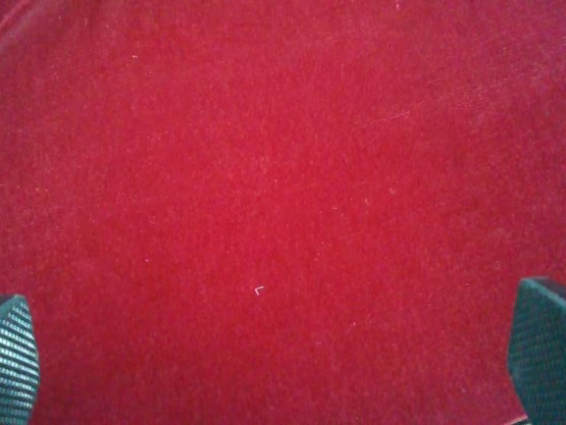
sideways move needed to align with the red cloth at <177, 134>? left 48mm
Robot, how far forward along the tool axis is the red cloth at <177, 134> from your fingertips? 251mm
